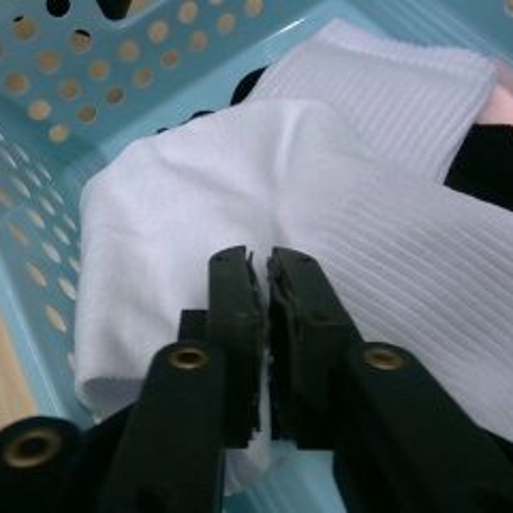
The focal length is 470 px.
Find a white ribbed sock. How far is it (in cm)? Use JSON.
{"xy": [407, 90], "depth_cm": 15.8}
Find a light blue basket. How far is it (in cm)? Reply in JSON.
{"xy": [45, 86], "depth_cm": 18.7}
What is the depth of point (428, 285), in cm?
12.5
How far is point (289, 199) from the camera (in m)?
0.131
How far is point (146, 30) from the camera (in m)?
0.191
